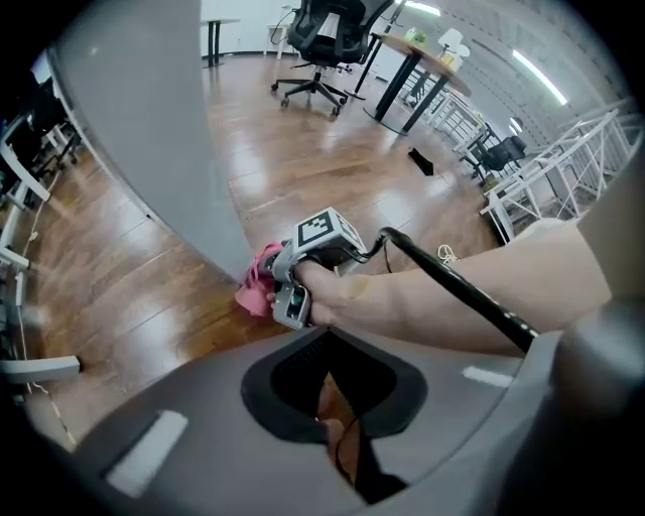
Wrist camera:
how far is it point (302, 155) to point (308, 155)
Measure in centimetres. No need to be exact.

The distance separating point (302, 155) and point (308, 155) is roughly 3 cm.

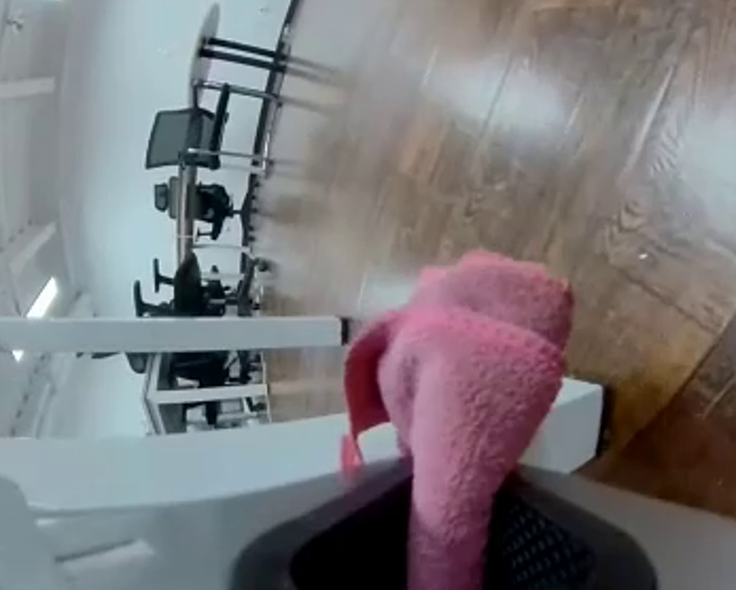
how far is it point (291, 291) to point (664, 160)
Measure in centimetres. No need to be exact.

The distance separating point (291, 291) and point (664, 160) is roughly 121 cm.

